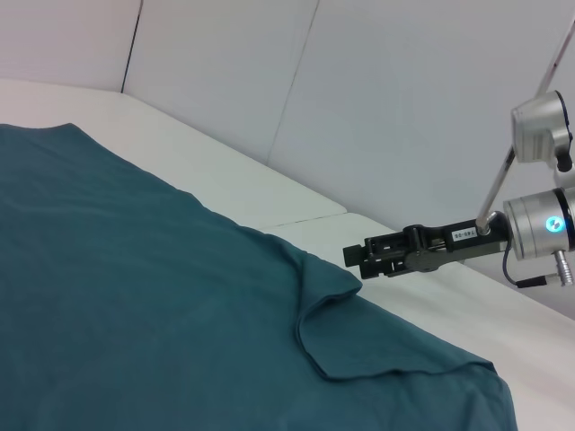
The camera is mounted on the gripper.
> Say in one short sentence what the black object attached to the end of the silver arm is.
It is a robot gripper.
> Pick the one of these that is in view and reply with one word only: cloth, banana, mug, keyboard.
Cloth
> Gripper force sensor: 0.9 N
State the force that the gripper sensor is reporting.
0.9 N
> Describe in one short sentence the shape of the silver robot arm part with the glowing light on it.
It is roughly cylindrical.
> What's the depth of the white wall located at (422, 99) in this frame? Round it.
Approx. 83cm
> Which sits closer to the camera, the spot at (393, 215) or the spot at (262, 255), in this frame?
The spot at (262, 255)
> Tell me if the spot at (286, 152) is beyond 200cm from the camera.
No
